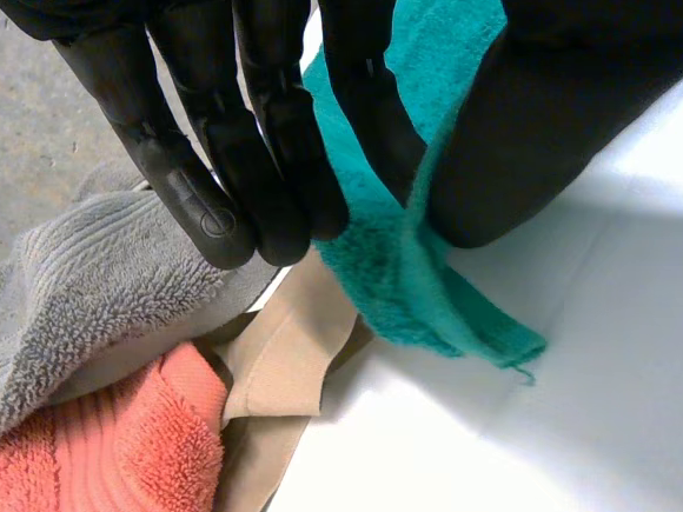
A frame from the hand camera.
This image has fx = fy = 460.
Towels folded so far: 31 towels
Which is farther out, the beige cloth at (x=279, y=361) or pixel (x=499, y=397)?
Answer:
The beige cloth at (x=279, y=361)
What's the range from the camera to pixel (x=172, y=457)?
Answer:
About 167mm
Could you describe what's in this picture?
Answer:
A black robotic hand is pinching a teal cloth over a white surface, with grey, coral and beige fabrics lying nearby.
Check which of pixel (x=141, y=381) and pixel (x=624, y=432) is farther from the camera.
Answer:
Pixel (x=141, y=381)
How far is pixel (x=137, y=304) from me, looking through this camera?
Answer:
About 178mm
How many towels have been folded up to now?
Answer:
31 towels
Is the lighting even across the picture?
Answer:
No, parts of the white surface are very bright while other parts are in shadow.
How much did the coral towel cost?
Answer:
Can't tell from the photo.
